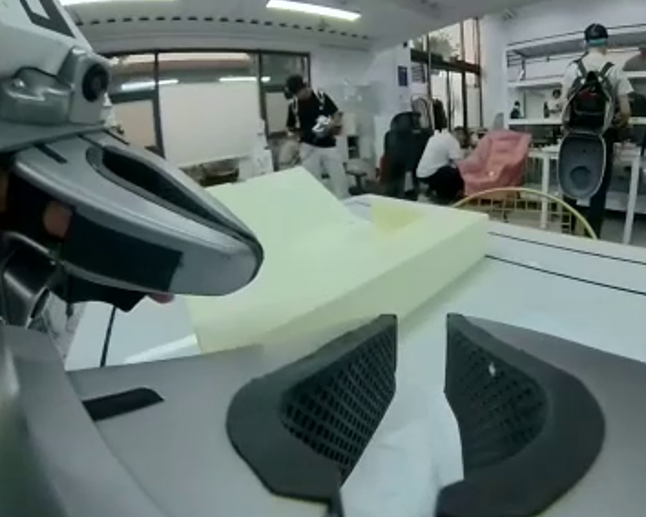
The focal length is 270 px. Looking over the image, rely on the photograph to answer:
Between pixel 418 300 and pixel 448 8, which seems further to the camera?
pixel 448 8

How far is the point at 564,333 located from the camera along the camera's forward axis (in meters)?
0.175

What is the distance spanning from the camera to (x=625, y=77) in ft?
2.454

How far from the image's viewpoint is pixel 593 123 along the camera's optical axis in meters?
0.942

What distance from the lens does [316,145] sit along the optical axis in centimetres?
256.0

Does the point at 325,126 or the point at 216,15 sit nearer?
the point at 325,126

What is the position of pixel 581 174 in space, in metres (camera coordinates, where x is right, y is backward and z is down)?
(1.485, -1.082, -0.424)

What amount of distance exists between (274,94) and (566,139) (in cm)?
449.6

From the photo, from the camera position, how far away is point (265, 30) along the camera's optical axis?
3.566m

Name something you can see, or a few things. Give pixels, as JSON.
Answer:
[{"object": "white paper", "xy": [391, 492]}]

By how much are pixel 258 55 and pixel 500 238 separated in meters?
5.022

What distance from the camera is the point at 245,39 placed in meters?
3.674

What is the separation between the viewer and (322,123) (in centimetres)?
238.7

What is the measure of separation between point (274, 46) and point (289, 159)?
1.967m

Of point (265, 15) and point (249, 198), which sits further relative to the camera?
point (265, 15)

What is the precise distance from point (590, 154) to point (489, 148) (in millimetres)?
1647

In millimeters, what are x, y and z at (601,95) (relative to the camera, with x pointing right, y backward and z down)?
(1535, -828, -867)

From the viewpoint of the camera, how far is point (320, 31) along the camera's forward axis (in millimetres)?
3839
